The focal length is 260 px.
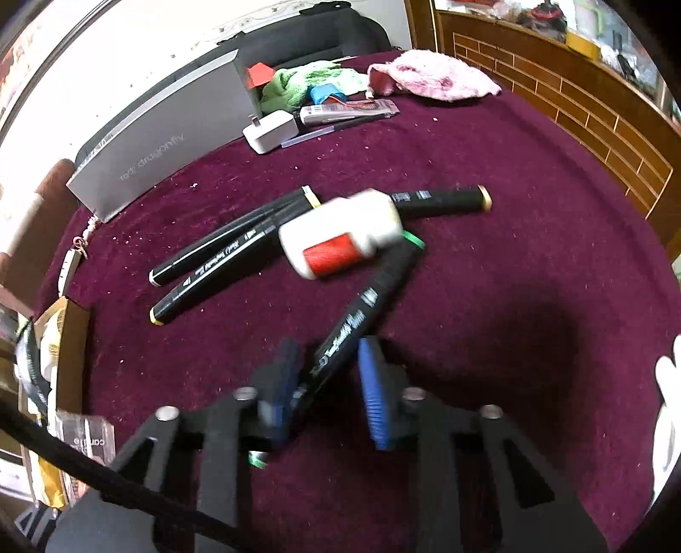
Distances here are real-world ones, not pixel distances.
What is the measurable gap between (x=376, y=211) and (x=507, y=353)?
101 millimetres

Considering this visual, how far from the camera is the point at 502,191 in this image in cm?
15.1

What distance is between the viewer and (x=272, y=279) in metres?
0.16

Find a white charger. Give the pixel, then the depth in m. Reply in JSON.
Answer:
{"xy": [272, 132], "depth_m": 0.222}

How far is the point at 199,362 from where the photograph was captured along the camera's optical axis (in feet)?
0.47

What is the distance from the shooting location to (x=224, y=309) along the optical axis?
0.16 m

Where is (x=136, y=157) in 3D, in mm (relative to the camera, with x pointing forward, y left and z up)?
(232, 233, 149)

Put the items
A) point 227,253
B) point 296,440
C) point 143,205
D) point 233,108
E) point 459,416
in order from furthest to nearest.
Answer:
point 143,205 > point 233,108 > point 227,253 > point 296,440 > point 459,416

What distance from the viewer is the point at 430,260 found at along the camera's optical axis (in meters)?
0.14

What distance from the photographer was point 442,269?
13.6 cm

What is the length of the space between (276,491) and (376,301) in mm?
112

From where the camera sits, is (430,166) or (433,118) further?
(433,118)

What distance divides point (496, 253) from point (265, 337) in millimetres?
144

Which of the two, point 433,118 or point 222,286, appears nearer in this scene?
point 222,286

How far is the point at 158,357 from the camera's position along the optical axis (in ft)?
0.50

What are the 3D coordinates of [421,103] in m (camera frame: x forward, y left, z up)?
(0.232, -0.106, 0.198)

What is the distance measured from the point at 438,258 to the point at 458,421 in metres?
0.10

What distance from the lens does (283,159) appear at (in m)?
0.23

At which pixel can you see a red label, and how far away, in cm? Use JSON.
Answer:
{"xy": [340, 238], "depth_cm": 13.4}
